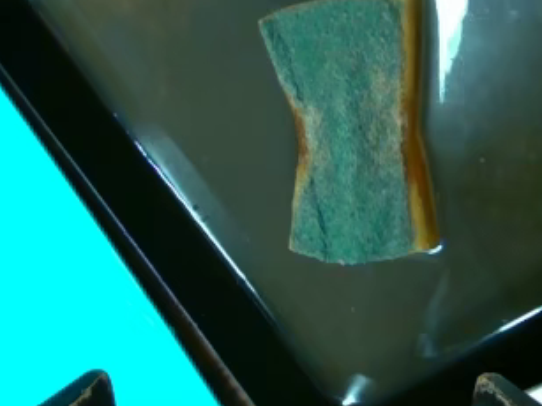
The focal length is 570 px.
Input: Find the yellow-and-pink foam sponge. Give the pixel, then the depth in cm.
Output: Not found
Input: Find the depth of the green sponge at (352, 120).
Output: About 19.9 cm
